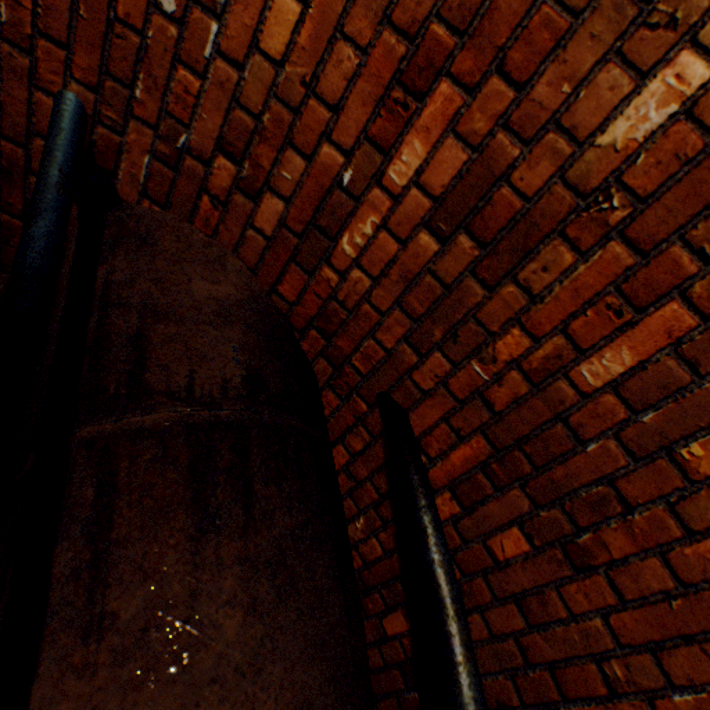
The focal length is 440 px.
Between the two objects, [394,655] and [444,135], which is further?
[394,655]

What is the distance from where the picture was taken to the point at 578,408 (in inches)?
45.0

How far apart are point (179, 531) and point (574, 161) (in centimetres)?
124

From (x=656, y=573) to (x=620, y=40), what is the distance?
46.5 inches

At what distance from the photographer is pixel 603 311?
106 cm

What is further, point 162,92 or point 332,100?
point 162,92

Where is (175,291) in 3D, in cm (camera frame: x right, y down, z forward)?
(-58, -20, 144)

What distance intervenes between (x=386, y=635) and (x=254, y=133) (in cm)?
191

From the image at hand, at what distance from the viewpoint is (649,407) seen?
3.38ft

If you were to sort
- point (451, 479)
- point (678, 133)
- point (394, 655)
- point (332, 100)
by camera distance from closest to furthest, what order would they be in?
point (678, 133), point (332, 100), point (451, 479), point (394, 655)

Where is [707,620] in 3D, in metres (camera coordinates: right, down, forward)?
(0.79, 0.59, 0.97)

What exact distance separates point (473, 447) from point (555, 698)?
723 millimetres

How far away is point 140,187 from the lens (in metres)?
1.55

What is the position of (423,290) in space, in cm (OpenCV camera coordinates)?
(21, -19, 133)

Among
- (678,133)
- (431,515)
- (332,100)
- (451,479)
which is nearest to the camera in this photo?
(678,133)

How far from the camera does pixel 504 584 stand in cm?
137

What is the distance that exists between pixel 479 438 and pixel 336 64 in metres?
1.12

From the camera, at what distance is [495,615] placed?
1.39 m

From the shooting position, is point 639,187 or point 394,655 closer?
point 639,187

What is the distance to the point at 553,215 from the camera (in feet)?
3.51

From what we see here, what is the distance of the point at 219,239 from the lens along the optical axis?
1590 millimetres

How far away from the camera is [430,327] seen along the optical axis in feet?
4.48

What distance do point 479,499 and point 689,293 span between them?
82 centimetres
